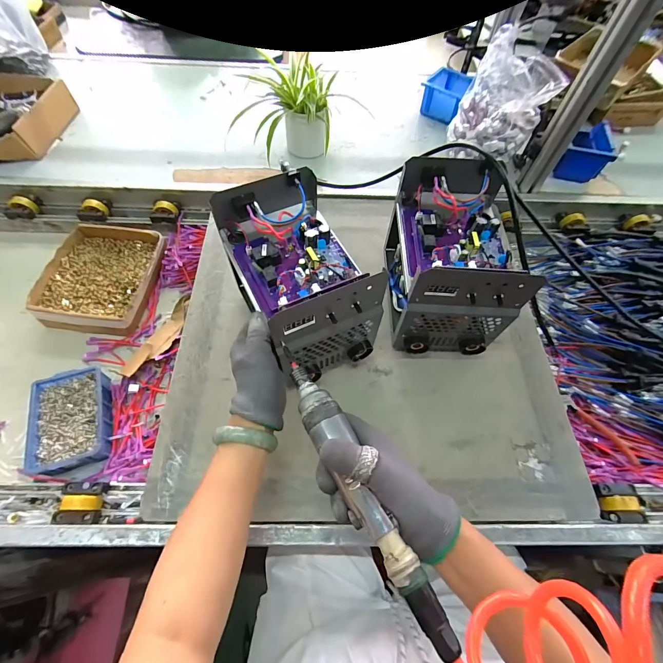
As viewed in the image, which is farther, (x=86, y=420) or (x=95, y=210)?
(x=95, y=210)

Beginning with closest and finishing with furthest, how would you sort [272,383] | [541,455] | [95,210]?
1. [272,383]
2. [541,455]
3. [95,210]

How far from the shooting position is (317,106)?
2.331 ft

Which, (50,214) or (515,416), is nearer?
(515,416)

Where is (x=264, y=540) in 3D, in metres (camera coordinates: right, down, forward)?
(-0.083, 0.256, 0.420)

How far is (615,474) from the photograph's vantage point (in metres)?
0.522

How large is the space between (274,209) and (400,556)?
1.399 feet

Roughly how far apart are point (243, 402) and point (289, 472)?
155 millimetres

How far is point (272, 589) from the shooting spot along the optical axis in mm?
502

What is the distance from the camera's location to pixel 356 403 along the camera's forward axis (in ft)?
1.690

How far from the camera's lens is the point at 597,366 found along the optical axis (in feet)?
2.091

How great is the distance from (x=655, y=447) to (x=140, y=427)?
813mm

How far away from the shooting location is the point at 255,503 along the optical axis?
0.450 meters

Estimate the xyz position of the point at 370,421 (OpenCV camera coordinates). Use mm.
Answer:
(57, 131, 502)

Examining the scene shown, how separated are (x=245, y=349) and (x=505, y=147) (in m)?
0.641

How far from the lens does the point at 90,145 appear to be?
78.7 centimetres

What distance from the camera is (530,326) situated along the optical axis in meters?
0.596

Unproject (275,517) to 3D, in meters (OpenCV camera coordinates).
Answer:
(-0.072, 0.239, 0.442)

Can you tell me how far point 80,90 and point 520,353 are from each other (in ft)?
3.851

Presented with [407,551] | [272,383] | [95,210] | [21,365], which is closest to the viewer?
[407,551]

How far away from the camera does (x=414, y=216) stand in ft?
1.658

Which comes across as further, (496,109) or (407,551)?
(496,109)

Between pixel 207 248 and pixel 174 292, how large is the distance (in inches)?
4.56
